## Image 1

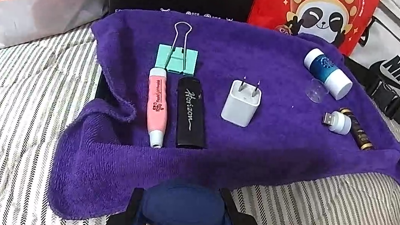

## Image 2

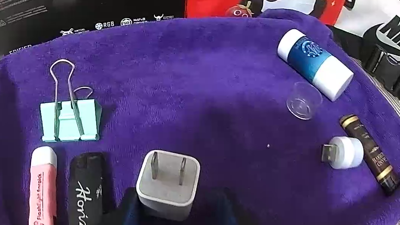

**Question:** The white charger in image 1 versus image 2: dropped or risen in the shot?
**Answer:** Risen.

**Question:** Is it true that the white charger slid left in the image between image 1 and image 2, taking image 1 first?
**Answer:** Yes.

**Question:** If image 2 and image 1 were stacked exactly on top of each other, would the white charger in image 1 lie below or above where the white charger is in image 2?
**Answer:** Above.

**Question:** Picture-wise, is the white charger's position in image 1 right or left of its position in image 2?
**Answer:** Right.

